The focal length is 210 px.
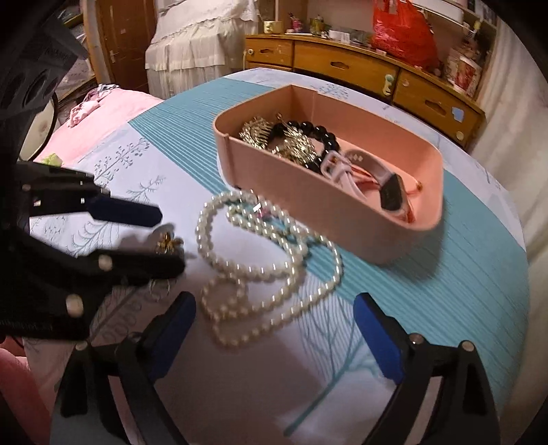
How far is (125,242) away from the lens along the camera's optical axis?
139 millimetres

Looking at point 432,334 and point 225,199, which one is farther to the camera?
point 225,199

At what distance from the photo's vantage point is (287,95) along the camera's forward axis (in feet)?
0.641

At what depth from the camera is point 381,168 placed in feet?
0.487

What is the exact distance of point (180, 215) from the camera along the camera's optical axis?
0.500ft

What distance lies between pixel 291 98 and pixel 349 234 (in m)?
0.177

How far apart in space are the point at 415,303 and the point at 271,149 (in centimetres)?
18.1

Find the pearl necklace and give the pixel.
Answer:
(260,260)

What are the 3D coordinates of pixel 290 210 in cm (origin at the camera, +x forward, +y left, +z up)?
(14.4, -1.1, 1.8)

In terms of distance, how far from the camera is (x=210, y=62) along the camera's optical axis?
0.910 meters

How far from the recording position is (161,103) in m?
0.298

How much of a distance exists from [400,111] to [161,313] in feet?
1.470

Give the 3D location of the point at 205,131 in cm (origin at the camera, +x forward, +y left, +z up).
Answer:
(22.1, 8.4, 12.6)

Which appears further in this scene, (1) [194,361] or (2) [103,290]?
(1) [194,361]

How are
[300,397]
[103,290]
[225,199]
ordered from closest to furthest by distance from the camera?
[103,290] < [300,397] < [225,199]

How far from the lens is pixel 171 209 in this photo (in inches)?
6.12

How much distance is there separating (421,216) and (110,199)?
0.726ft

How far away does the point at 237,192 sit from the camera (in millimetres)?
159
